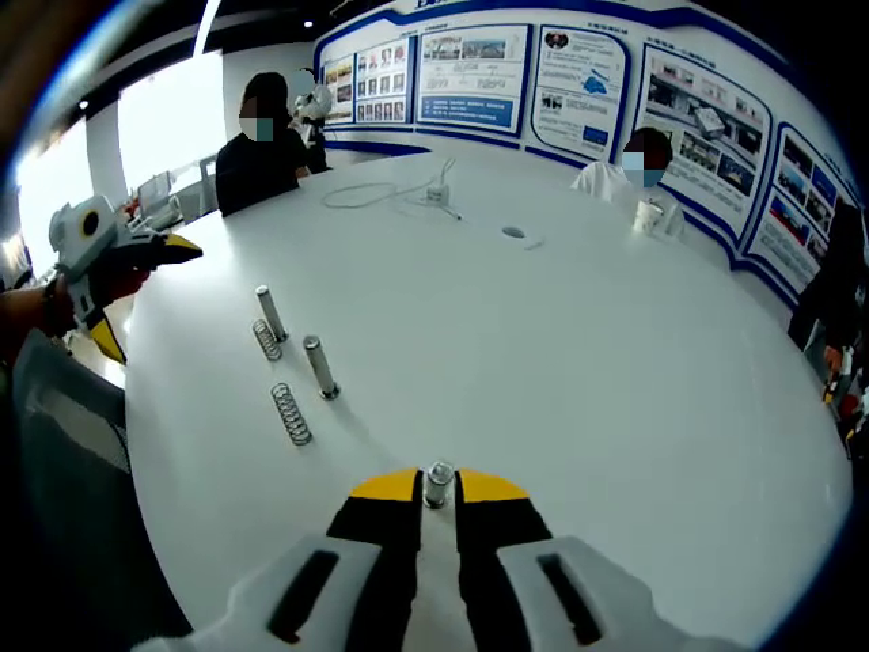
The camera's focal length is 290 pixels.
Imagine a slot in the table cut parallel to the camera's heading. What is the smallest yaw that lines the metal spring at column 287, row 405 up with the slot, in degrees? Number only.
41
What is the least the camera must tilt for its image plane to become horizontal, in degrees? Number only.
47
